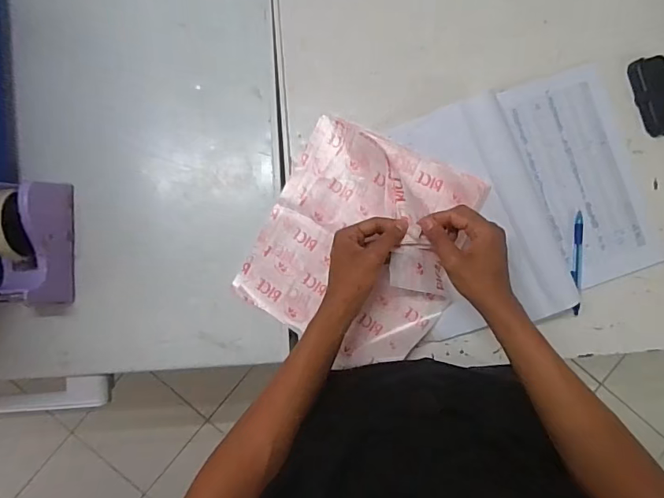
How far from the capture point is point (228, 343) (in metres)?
0.647

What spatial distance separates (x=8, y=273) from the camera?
0.590m

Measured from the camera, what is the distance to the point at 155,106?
0.648 m

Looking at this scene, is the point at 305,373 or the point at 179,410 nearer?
the point at 305,373

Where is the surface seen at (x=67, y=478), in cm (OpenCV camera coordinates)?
(-85.9, 75.0, 155.1)

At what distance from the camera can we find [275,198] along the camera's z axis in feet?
2.096

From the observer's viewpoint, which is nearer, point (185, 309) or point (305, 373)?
point (305, 373)

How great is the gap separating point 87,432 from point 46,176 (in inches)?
47.79

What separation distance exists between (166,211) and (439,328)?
0.408m

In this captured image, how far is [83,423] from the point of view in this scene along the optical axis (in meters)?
1.546

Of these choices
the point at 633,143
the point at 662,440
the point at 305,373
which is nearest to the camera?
the point at 305,373

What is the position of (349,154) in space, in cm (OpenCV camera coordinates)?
(2.5, -13.0, 62.4)

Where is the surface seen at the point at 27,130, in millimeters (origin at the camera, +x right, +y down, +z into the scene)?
(-411, -161, 648)

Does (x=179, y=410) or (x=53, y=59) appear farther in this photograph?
(x=179, y=410)

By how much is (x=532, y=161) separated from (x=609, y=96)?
14.2 cm

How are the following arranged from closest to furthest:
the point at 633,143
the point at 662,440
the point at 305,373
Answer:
the point at 305,373 < the point at 633,143 < the point at 662,440

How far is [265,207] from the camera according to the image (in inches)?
25.11

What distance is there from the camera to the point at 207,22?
25.48 inches

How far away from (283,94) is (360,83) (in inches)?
4.32

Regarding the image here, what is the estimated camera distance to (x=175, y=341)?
649 mm

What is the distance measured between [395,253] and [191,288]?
29.4 centimetres

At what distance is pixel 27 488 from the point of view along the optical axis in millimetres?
1555

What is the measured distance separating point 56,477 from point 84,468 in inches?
3.62
